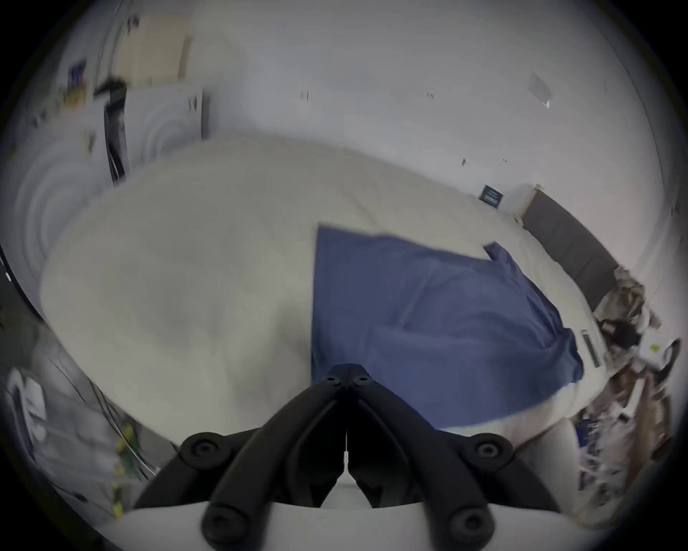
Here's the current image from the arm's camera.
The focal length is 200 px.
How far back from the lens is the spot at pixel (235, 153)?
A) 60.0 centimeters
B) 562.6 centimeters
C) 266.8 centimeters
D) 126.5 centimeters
A) 60.0 centimeters
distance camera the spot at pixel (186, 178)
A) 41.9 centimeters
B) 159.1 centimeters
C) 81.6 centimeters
A) 41.9 centimeters
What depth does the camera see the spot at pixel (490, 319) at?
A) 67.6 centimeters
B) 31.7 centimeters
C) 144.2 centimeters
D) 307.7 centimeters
B) 31.7 centimeters
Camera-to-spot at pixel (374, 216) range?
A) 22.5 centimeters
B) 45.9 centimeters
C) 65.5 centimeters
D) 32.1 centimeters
B) 45.9 centimeters
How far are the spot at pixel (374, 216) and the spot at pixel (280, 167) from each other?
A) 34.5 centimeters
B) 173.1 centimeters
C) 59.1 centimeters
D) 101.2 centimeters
A) 34.5 centimeters
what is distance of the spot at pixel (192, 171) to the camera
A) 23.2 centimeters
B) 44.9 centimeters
B) 44.9 centimeters
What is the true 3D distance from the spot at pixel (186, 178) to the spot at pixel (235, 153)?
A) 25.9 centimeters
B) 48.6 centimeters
A) 25.9 centimeters
